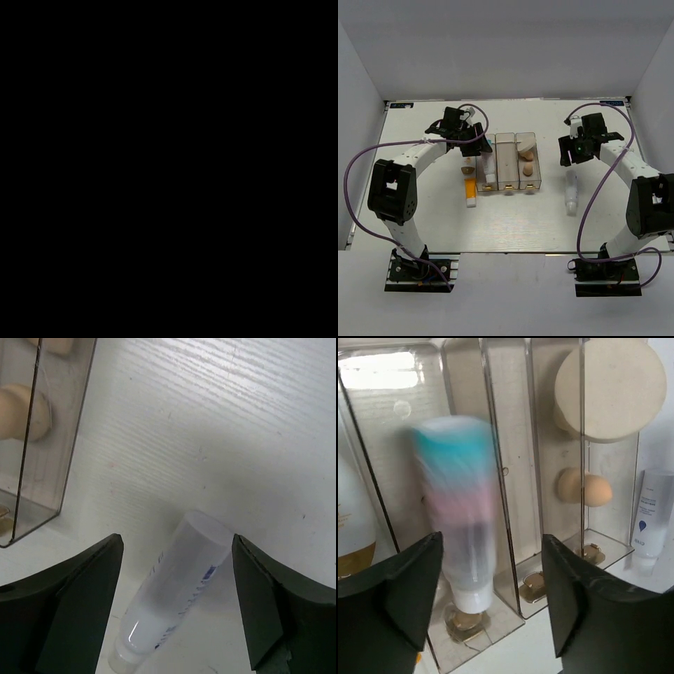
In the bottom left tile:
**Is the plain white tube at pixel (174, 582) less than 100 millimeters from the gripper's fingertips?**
yep

